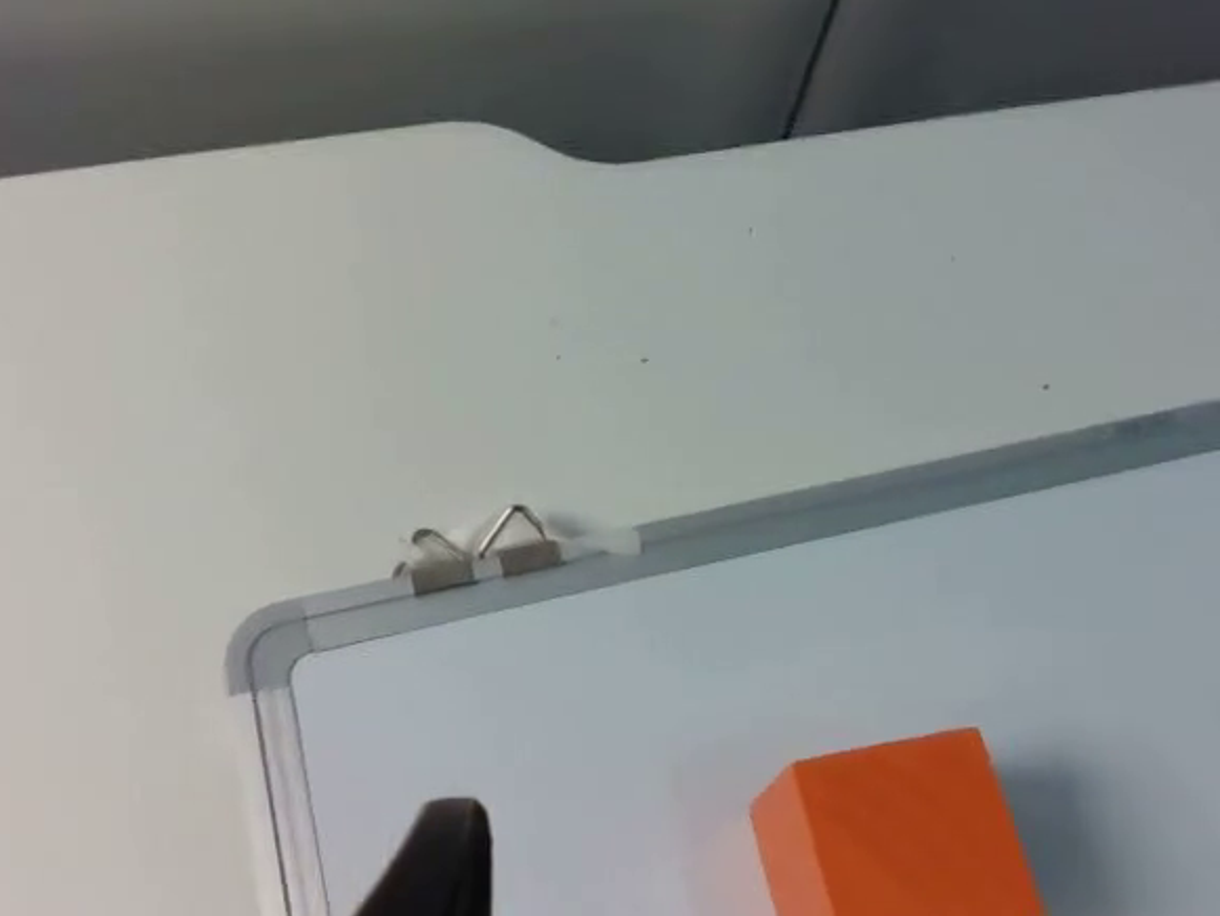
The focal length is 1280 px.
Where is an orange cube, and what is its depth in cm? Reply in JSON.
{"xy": [895, 856], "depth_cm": 30.1}
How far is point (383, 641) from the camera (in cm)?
37.5
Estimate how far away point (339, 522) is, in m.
0.40
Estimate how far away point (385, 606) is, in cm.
38.1
